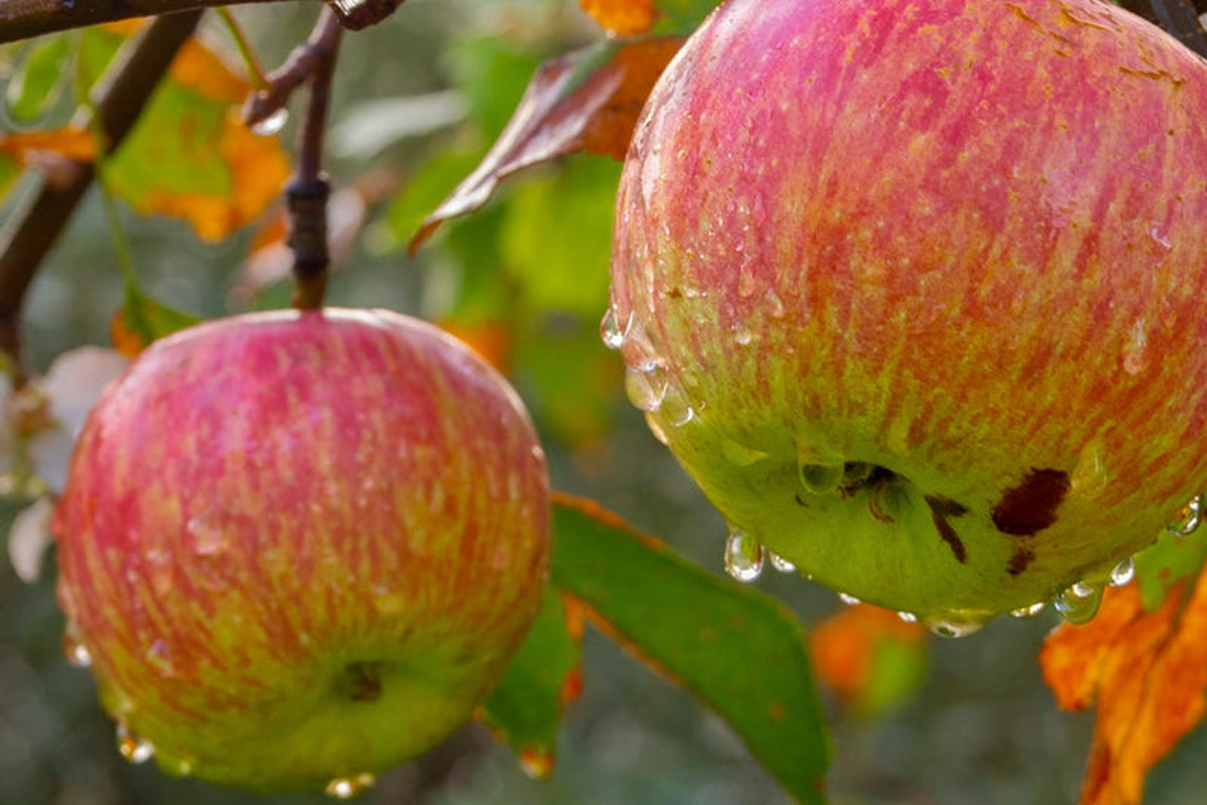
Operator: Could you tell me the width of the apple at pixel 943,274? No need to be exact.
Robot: approximately 3 inches
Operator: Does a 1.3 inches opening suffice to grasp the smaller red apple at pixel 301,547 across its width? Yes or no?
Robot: no
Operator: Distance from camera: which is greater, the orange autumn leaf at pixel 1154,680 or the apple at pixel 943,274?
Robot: the orange autumn leaf
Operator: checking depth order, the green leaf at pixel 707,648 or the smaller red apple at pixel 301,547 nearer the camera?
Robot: the smaller red apple
